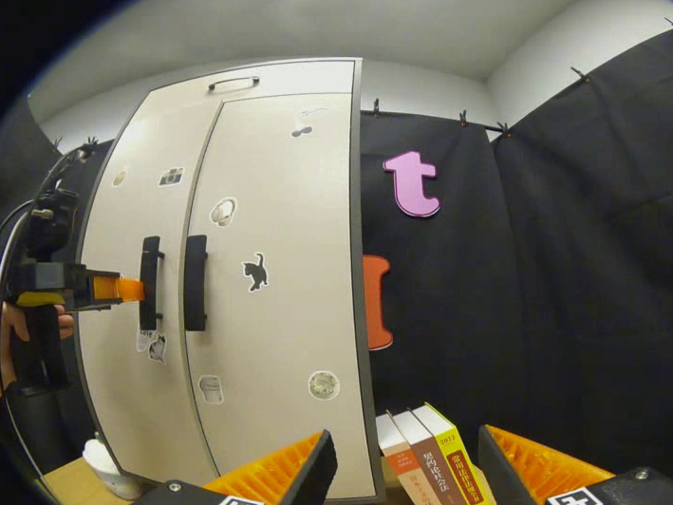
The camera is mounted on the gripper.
depth of the shoe cabinet at pixel <267, 339>
about 38.3 cm
Distance of the point at <252, 483> from the lens?
about 8.2 cm
